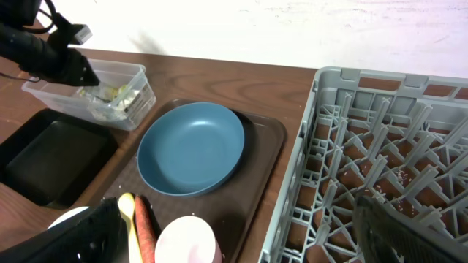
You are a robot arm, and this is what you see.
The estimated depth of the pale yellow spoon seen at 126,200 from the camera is forty-three centimetres.
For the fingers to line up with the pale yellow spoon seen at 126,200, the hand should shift nineteen centimetres to the left.
